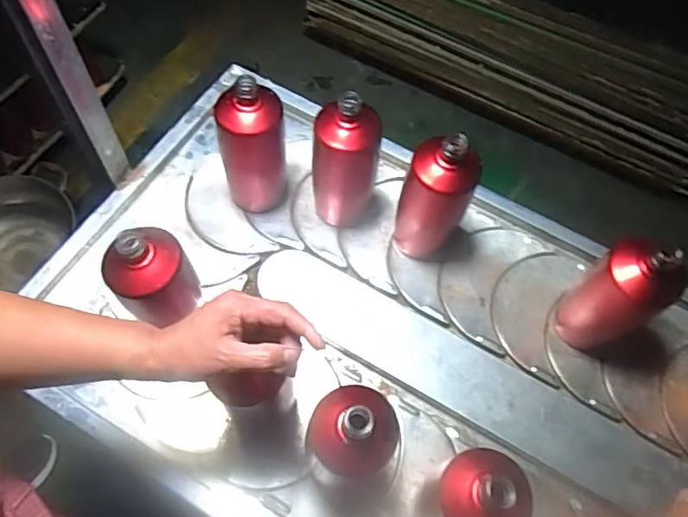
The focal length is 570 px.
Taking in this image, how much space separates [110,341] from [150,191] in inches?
15.72

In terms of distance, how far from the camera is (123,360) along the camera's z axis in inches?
17.37

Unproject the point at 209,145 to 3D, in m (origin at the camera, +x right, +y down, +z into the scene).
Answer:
(-0.201, -0.168, 0.851)

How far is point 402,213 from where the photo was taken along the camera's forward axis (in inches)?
30.08

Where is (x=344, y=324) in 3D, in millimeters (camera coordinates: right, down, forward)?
(1, 83, 722)

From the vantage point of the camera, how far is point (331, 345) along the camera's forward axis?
70.1 cm

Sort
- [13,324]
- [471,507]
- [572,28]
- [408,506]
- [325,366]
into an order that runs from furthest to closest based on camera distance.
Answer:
1. [572,28]
2. [325,366]
3. [408,506]
4. [471,507]
5. [13,324]

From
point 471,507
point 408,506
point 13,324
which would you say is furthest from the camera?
point 408,506

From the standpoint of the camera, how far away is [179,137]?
819mm

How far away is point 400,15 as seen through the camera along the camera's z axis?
1.567 metres

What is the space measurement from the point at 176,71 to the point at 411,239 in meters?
1.361

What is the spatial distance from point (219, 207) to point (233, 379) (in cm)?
33.6

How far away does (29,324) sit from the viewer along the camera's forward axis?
423mm

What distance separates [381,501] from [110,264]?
15.09 inches

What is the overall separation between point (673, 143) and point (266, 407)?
134.6 centimetres

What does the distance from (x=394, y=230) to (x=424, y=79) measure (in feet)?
3.489

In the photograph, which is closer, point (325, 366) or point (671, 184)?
point (325, 366)

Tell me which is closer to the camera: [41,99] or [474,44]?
[41,99]

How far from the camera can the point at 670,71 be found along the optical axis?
1.347 m

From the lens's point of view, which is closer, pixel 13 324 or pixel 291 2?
pixel 13 324

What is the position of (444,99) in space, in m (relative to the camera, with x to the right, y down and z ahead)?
(0.307, -0.481, 1.735)

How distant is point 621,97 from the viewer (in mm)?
1451

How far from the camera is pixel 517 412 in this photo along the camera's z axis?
67.2 cm
